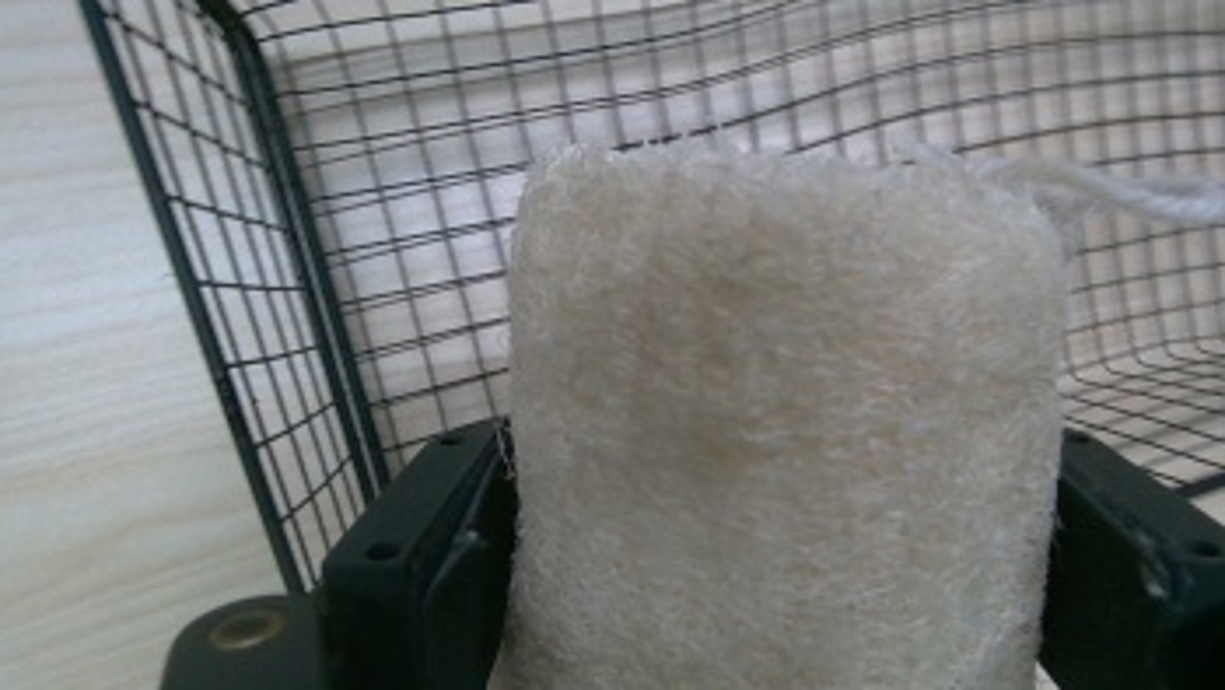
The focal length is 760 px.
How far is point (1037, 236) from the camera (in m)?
0.074
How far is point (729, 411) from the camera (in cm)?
7.0
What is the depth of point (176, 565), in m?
0.192
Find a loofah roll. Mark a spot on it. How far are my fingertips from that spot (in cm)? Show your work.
Where the fingertips would meet: pixel (747, 471), depth: about 11.4 cm
Loofah roll: pixel (789, 313), depth: about 6.8 cm
Ahead = object depth - fingertip depth = 6.8 - 11.4 = -4.6 cm
Right of the fingertips: about 0.0 cm
Down from the fingertips: about -1.7 cm
Straight-line distance = sqrt(ahead^2 + right^2 + down^2) = sqrt((-4.6)^2 + 0.0^2 + (-1.7)^2) = 4.9 cm
